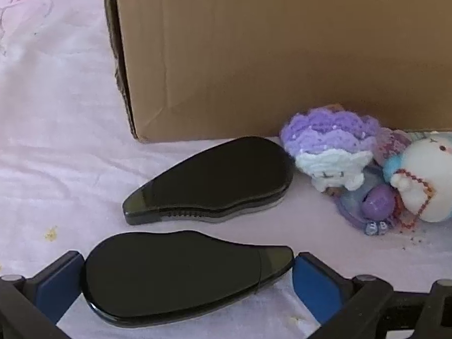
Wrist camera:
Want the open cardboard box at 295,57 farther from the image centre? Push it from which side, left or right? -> left
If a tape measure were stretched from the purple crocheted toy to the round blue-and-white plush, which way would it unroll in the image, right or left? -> right
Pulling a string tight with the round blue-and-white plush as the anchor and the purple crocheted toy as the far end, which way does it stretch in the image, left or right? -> left
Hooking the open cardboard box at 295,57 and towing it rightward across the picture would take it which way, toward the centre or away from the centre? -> away from the centre
